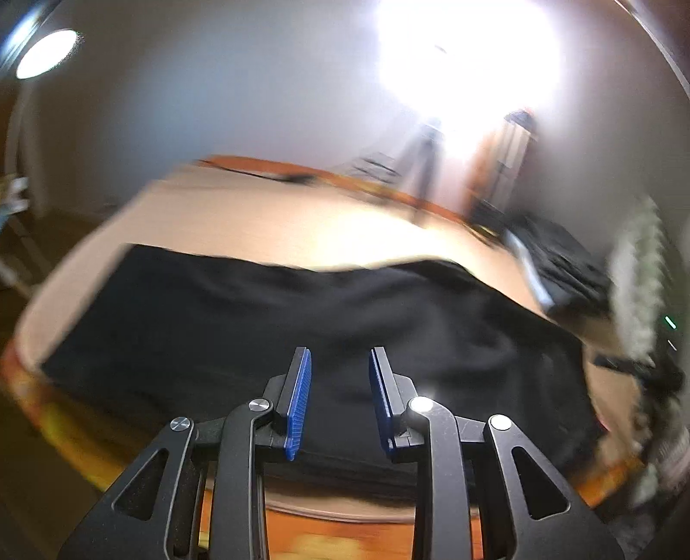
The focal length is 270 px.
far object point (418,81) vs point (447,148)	point (447,148)
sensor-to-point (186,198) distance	36.7 centimetres
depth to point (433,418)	6.8 centimetres
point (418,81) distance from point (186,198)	45.6 centimetres
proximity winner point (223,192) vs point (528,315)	point (528,315)
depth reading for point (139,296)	21.6 centimetres
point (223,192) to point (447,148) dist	44.4 centimetres
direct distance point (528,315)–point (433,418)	35.9 centimetres
